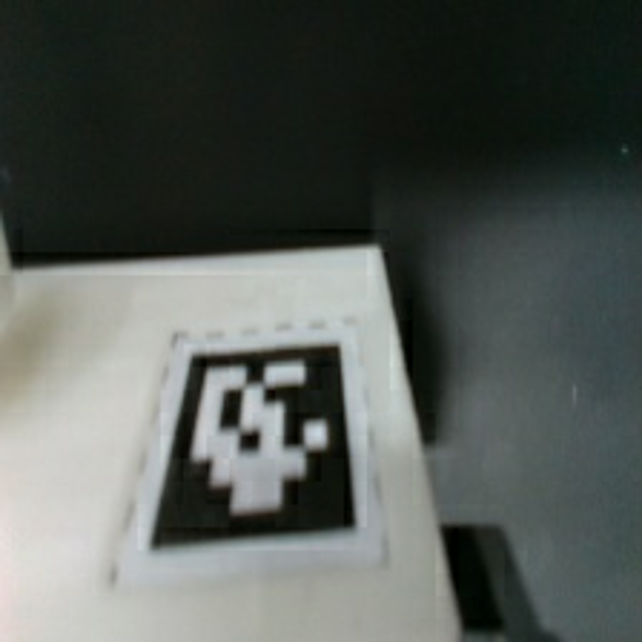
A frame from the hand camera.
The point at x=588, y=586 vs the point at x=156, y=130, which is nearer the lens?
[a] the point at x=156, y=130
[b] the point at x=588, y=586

[a] the point at x=156, y=130

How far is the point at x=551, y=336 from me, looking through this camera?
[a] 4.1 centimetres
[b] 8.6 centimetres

[b] 8.6 centimetres

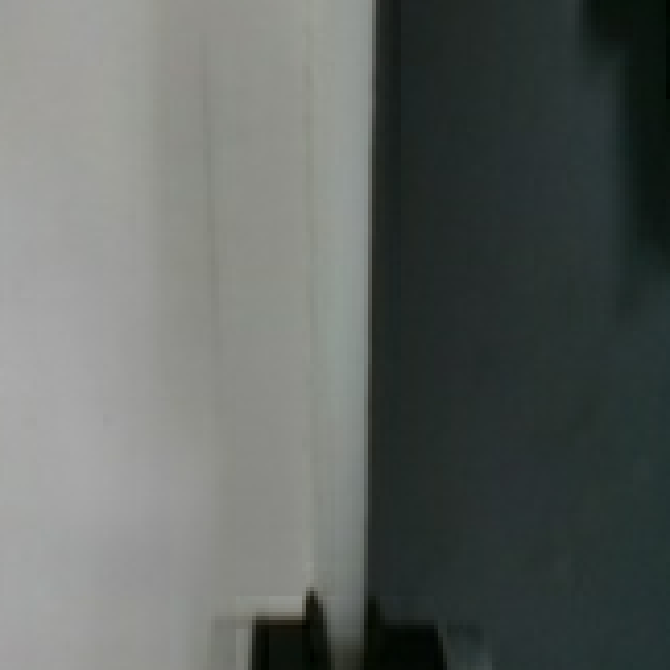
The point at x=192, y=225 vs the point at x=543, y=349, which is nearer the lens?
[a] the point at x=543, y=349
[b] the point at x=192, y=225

[b] the point at x=192, y=225

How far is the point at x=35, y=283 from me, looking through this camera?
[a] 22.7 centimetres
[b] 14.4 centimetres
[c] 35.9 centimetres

[b] 14.4 centimetres

